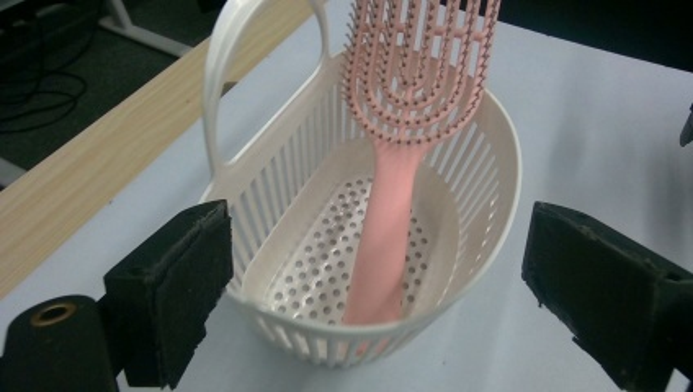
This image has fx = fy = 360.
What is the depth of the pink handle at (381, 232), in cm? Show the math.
True span ≈ 2.2 cm
Edge pixels: (363, 229), (407, 237)
Span in the image = √((407 - 363)² + (237 - 229)²) = 45 px
Depth = focal length × true span / span in the image = 360 × 2.2 / 45 = 17.6 cm
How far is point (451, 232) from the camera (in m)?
0.223
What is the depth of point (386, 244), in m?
0.176
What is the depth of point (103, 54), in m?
1.439
